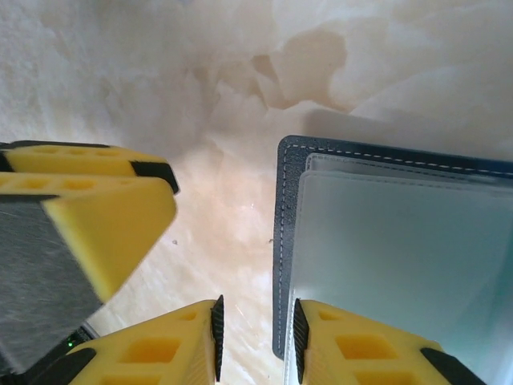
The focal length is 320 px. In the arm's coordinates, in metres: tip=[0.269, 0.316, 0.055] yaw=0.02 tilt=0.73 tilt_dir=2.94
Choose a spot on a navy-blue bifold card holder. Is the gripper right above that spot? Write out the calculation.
Navy-blue bifold card holder: pixel (393, 236)
Spot straight below the gripper: (317, 269)
Gap right in the picture ≈ 0.025 m
Gap up in the picture ≈ 0.020 m
Picture right, in the arm's axes = (cos(yaw), sin(yaw)) = (cos(0.02), sin(0.02)) = (1.000, 0.020)
Picture up, in the arm's axes = (-sin(yaw), cos(yaw)) = (-0.020, 1.000)
Move = gap right * picture right + gap up * picture up = 0.025 * (1.000, 0.020) + 0.020 * (-0.020, 1.000) = (0.025, 0.021) m
Target = tip + move = (0.269, 0.316) + (0.025, 0.021) = (0.294, 0.337) m
Distance to move = sqrt(0.025^2 + 0.021^2) = 0.033 m
Lined up (within 0.02 m)? 0.033 >= 0.02, so no
